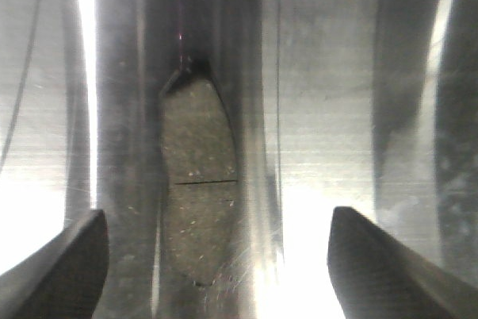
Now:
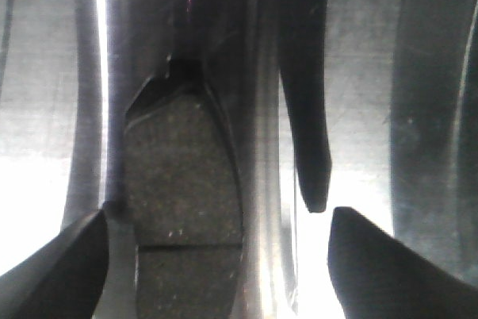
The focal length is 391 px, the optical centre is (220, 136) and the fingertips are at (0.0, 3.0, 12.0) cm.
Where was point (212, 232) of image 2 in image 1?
[218, 171]
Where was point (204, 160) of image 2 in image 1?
[213, 121]
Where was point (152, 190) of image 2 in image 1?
[179, 143]
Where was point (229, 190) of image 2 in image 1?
[228, 142]
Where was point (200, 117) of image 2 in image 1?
[210, 93]
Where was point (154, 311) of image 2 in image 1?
[178, 235]
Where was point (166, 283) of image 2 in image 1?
[187, 212]
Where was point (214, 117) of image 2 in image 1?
[218, 94]
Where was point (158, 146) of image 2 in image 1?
[184, 112]
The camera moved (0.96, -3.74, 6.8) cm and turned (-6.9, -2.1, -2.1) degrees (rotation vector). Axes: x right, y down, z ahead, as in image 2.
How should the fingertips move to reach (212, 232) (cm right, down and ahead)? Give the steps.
Same point in image 1: (218, 171)
Lens distortion: small
Without the rotation = (218, 171) rotated by (6.9, 2.1, 2.1) degrees = (232, 124)
Disparity in y = 124 - 232 = -108 px
Pixels from centre = 124 - 136 = -12 px
Depth = (focal length × move down - pixels from centre × move ahead) / disparity = (391 × (-3.74) - (-12) × 6.8) / (-108) = (-1462.34 - (-81.6)) / (-108) = -1380.74 / (-108) = 12.8 cm
Right of the camera = (x - centre x) × depth / focal length = (212 - 220) × 12.8 / 391 = -0.3 cm
Down from the camera = (y - centre y) × depth / focal length = (232 - 136) × 12.8 / 391 = 3.1 cm
Offset = (right, down, depth) - fingertips = (-0.3, 3.1, 12.8) - (0.0, 3.0, 12.0) = (-0.3, 0.1, 0.8) cm
Is that point where the fingertips would close? maybe
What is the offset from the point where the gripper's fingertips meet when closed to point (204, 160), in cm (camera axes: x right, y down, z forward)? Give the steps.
Same point in image 1: (213, 121)
Lens distortion: small
Without the rotation = (213, 121) rotated by (6.9, 2.1, 2.1) degrees = (229, 73)
Disparity in y = 73 - 160 = -87 px
Pixels from centre = 73 - 136 = -63 px
Depth = (focal length × move down - pixels from centre × move ahead) / disparity = (391 × (-3.74) - (-63) × 6.8) / (-87) = (-1462.34 - (-428.4)) / (-87) = -1033.94 / (-87) = 11.9 cm
Right of the camera = (x - centre x) × depth / focal length = (204 - 220) × 11.9 / 391 = -0.5 cm
Down from the camera = (y - centre y) × depth / focal length = (160 - 136) × 11.9 / 391 = 0.7 cm
Offset = (right, down, depth) - fingertips = (-0.5, 0.7, 11.9) - (0.0, 3.0, 12.0) = (-0.5, -2.3, -0.1) cm
Is that point where the fingertips would close? no
